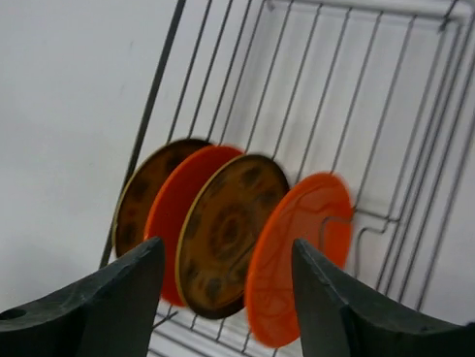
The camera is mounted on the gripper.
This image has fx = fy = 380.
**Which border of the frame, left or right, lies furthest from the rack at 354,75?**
left

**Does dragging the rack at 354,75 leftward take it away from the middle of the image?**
no

